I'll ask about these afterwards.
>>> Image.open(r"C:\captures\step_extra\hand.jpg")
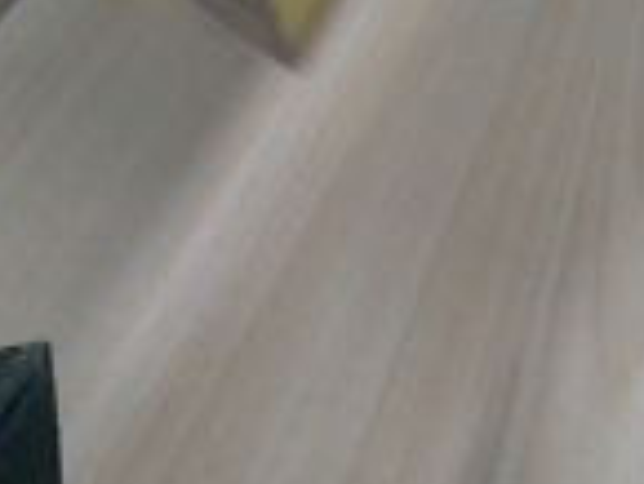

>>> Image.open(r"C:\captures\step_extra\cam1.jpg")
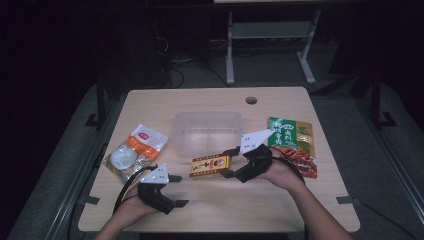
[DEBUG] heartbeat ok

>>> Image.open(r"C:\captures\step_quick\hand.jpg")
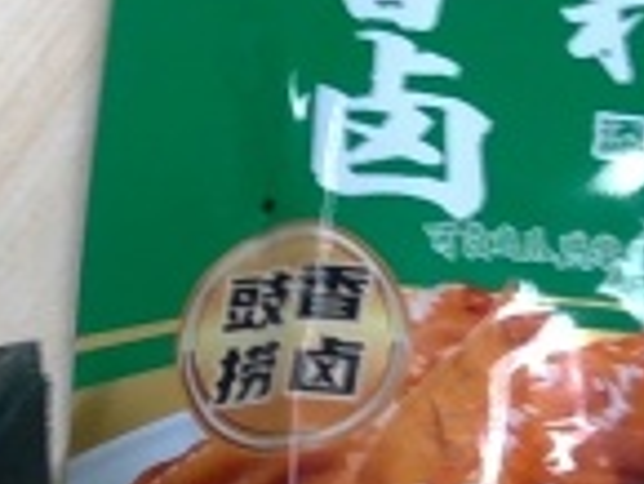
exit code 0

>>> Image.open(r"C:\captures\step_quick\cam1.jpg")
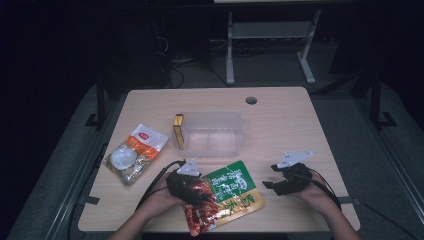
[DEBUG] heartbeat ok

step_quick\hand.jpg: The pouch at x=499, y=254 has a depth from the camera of 4.1 in.
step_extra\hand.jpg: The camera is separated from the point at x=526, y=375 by 6.5 in.
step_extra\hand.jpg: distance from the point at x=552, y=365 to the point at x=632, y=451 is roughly 0.8 in
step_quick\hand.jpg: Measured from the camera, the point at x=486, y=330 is 3.9 in away.
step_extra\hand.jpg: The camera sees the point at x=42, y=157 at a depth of 7.3 in.
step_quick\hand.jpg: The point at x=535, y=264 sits 4.1 in from the camera.
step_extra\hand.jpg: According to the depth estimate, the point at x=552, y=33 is 8.7 in from the camera.
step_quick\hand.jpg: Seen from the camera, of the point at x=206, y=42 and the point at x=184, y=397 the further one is the point at x=206, y=42.
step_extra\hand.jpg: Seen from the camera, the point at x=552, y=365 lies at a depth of 6.6 in.
